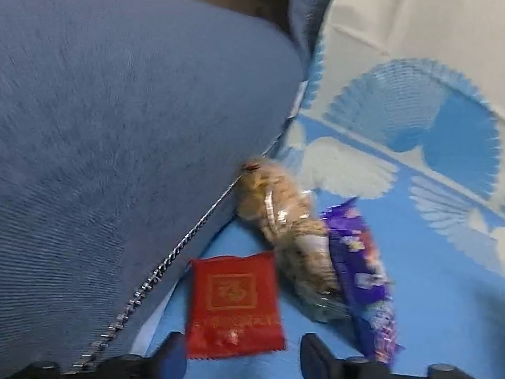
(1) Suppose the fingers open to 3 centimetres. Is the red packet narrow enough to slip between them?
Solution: Nope.
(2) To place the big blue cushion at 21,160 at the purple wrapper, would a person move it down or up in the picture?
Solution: Down.
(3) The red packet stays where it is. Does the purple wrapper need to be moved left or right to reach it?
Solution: Left.
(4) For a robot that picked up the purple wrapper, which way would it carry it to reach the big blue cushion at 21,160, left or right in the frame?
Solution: Left.
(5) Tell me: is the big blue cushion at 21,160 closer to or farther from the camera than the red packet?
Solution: Closer.
